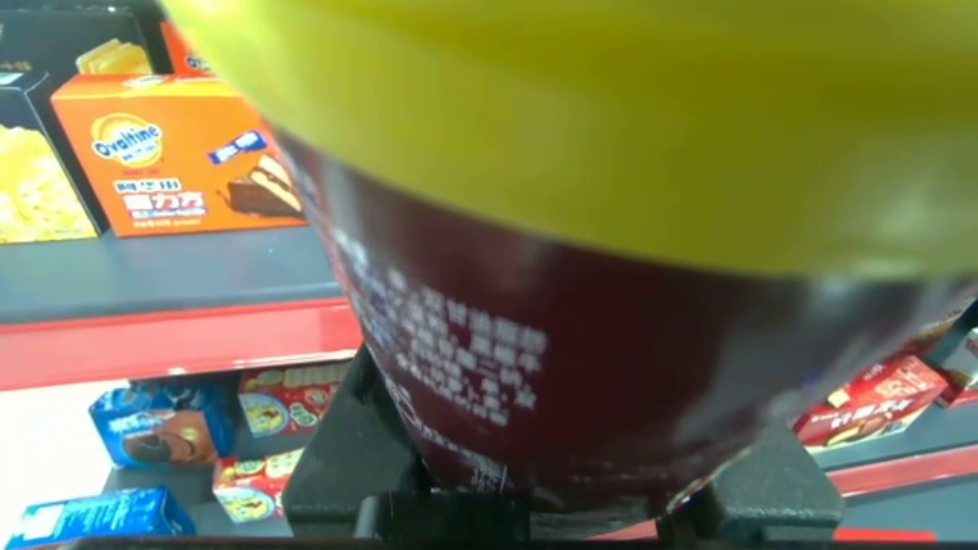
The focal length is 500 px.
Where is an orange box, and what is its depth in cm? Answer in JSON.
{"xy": [174, 147], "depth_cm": 31.3}
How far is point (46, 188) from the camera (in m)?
0.32
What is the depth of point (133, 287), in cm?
30.8
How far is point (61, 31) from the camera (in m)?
0.40
